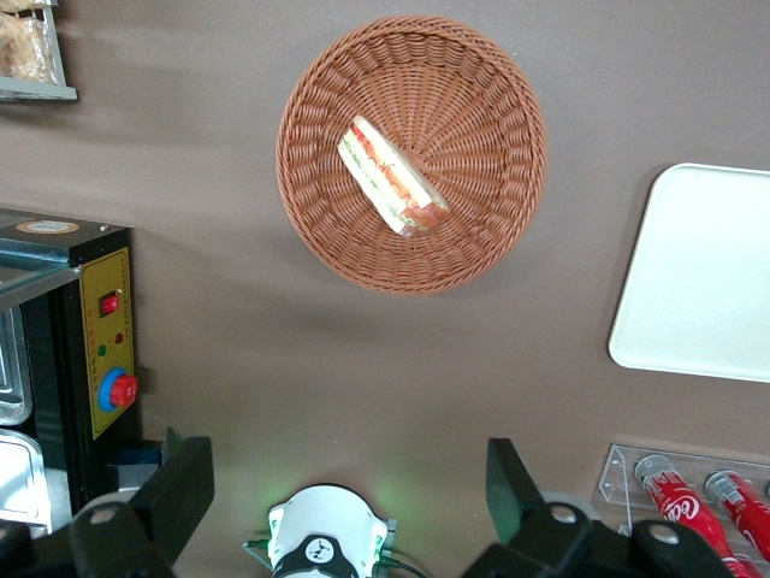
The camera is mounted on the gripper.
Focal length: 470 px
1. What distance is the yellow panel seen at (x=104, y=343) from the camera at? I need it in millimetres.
570 mm.
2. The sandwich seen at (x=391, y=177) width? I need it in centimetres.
5.6 cm.
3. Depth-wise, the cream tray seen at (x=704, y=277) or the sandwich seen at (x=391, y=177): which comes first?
The sandwich.
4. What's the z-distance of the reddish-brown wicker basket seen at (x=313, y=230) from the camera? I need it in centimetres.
54.6 cm.
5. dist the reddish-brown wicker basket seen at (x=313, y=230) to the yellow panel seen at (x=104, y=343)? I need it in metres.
0.296 m.
